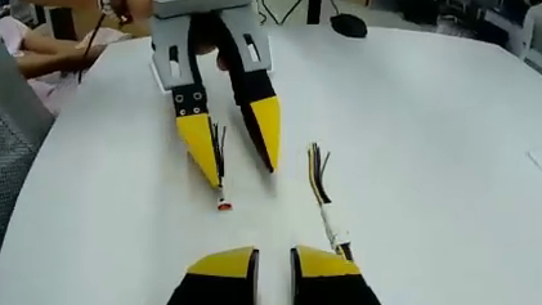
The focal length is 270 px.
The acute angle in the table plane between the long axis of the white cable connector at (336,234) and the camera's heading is 24 deg.
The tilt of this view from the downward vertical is 48 deg.
